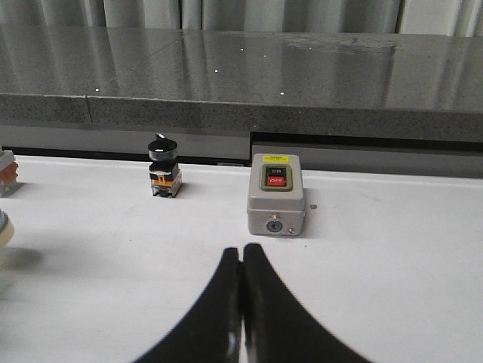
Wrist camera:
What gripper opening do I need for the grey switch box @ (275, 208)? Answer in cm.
The physical width of the grey switch box @ (275, 208) comes out to 5.5 cm.
